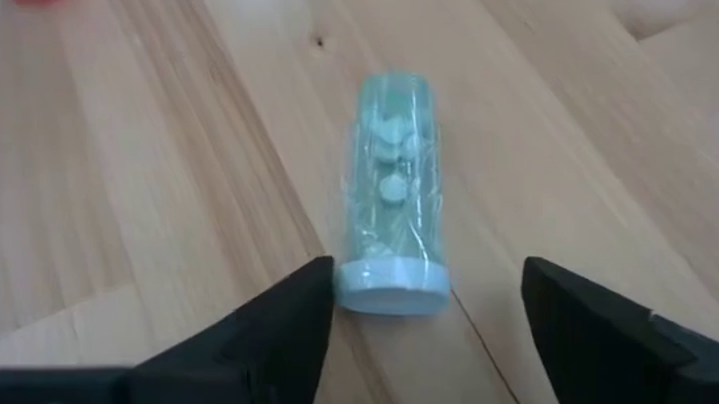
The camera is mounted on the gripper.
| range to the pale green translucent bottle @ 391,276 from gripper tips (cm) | 2.3 |
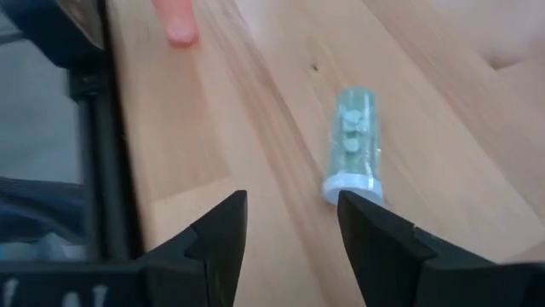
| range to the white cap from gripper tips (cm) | 3.2 |
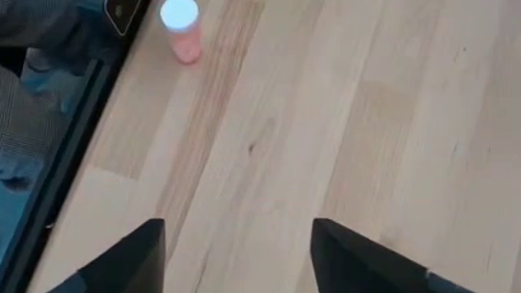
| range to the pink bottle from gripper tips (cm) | 22.1 |
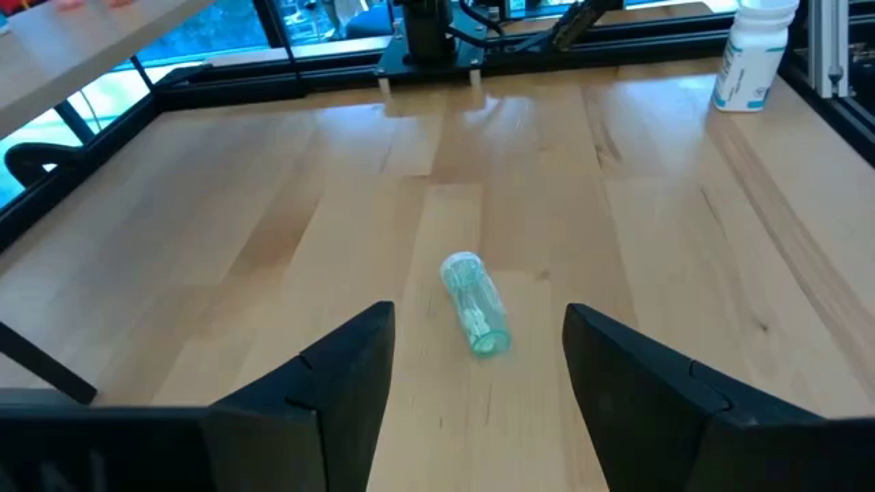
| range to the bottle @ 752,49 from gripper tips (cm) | 38.7 |
